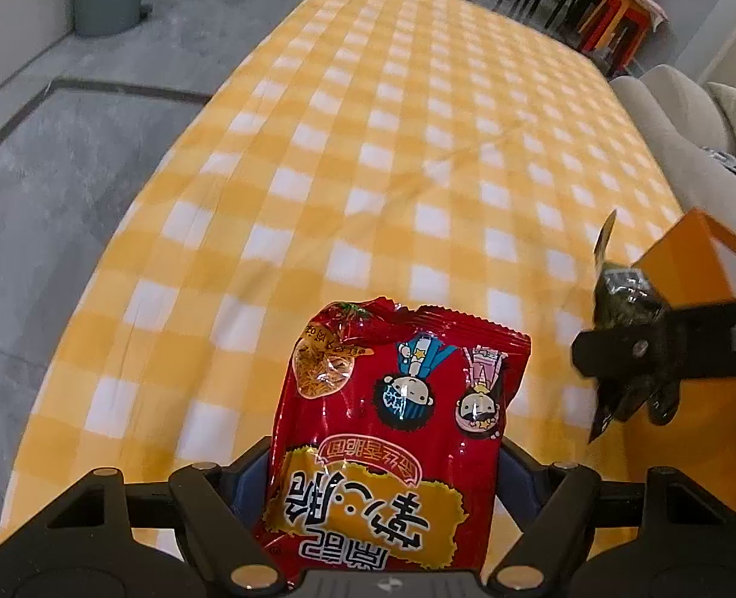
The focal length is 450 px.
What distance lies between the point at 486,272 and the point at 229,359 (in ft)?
0.619

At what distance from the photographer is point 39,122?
862mm

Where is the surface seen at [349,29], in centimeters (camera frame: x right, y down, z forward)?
(-2.8, -36.1, 53.0)

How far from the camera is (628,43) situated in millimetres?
2150

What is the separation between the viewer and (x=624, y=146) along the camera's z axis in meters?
0.575

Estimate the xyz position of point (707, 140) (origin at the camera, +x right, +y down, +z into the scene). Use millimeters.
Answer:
(831, -420, 844)

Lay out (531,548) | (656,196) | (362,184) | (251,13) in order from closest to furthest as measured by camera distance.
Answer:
(531,548) → (362,184) → (656,196) → (251,13)

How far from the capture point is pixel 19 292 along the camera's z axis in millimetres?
617

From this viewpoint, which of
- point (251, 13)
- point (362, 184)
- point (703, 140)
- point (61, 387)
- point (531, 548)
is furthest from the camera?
point (251, 13)

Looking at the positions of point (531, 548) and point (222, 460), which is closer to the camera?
point (531, 548)

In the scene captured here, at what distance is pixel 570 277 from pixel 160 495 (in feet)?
1.123

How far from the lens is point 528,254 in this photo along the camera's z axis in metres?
0.346

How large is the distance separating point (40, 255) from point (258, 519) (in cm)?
80.7

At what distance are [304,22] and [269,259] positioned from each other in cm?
41.6

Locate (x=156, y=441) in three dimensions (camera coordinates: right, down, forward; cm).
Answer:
(-10.3, 6.7, 19.5)

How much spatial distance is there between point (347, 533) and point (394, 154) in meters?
0.323

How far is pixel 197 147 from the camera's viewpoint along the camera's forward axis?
32.1cm

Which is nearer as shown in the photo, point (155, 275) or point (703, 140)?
point (155, 275)

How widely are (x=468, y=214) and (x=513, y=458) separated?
26.4 centimetres

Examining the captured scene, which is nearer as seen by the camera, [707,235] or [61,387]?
[61,387]

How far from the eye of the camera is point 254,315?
25.1cm

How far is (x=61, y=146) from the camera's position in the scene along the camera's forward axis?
831mm

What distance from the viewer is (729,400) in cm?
18.8
